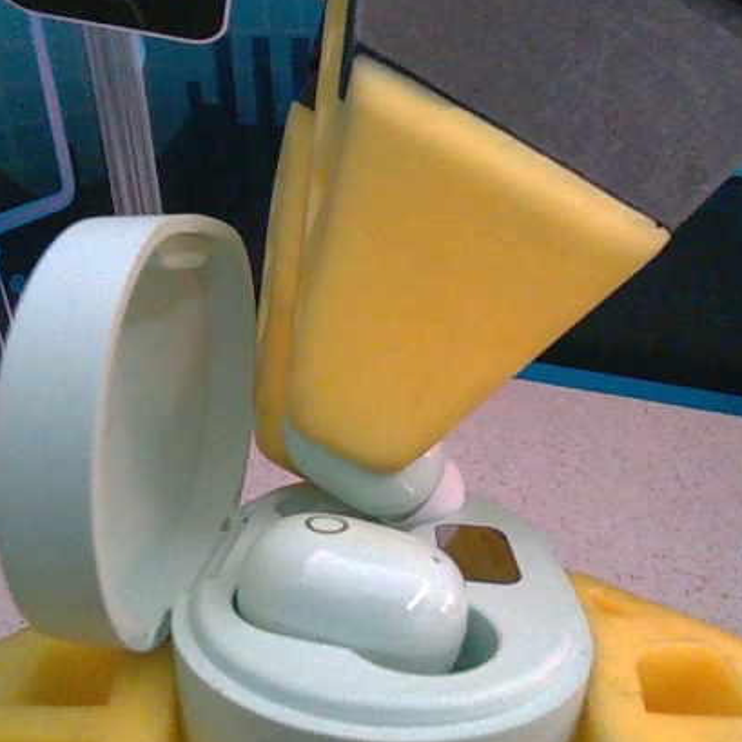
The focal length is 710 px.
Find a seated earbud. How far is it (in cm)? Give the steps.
Pixel: (332, 579)
Edge pixels: (247, 554), (466, 621)
Size in the image = sqrt((466 - 247)^2 + (621 - 554)^2) = 229 px
Actual size ≈ 2.0 cm
Distance from the camera = focal length * actual size / size in the image = 710 * 2.0 / 229 = 6.2 cm
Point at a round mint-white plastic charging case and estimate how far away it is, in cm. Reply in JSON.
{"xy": [156, 497], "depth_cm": 7.6}
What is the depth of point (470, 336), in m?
0.07
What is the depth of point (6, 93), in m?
0.64
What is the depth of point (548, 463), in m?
0.57
